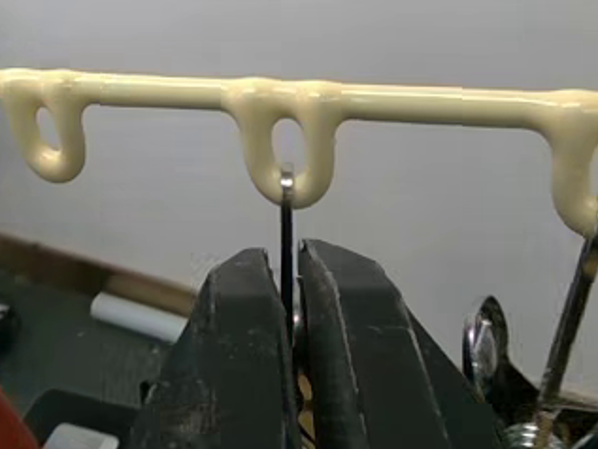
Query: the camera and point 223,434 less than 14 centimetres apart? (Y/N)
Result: Y.
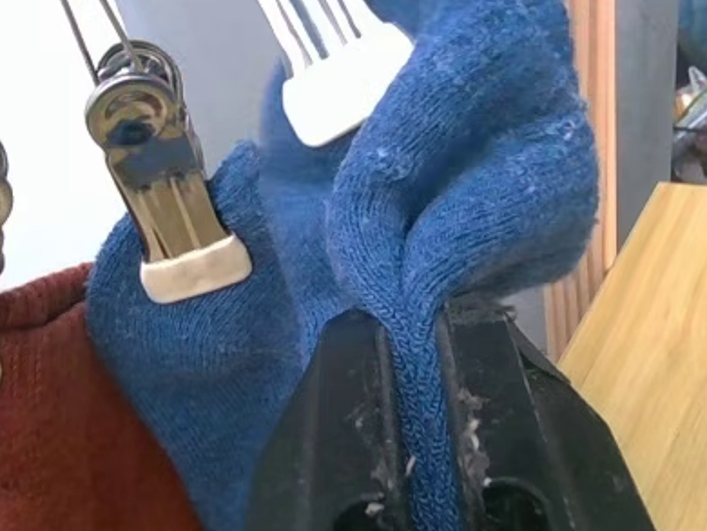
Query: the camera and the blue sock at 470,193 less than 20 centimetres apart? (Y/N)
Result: Y.
